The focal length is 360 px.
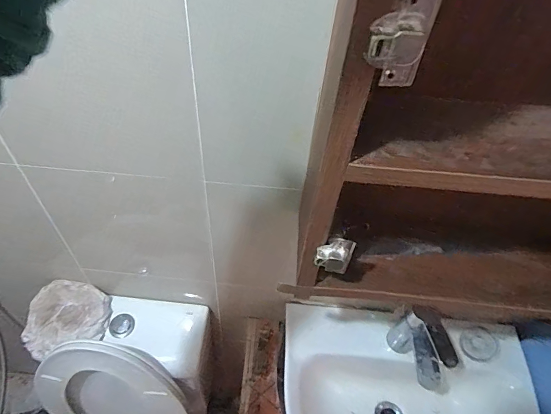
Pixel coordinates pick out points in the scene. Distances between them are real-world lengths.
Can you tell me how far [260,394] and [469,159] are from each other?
61.5cm

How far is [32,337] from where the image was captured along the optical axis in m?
0.697

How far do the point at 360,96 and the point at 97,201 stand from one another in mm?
689

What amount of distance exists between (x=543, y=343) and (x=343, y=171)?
0.673 m

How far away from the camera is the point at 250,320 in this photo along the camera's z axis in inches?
34.30

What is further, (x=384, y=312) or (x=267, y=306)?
(x=267, y=306)

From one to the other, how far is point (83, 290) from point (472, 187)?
0.786 metres

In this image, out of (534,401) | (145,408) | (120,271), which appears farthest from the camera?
(120,271)

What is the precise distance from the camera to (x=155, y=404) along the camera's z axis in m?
0.773

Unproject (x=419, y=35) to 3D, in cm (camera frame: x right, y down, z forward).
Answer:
(8.9, -10.7, 23.2)

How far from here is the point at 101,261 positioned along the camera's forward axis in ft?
2.659

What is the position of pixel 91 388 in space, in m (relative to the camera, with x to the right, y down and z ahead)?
(-0.384, 0.376, 0.718)

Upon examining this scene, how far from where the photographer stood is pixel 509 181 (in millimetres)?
331

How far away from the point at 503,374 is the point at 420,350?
24.5 cm

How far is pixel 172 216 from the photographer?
2.952ft

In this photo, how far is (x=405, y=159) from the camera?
332 millimetres

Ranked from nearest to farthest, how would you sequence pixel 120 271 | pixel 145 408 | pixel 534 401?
pixel 534 401 < pixel 145 408 < pixel 120 271

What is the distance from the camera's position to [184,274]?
0.929m

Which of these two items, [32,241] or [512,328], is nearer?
[512,328]

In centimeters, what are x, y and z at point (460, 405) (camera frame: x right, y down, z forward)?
(36.7, 39.9, 74.4)

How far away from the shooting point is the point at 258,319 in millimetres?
861

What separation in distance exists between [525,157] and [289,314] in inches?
20.57
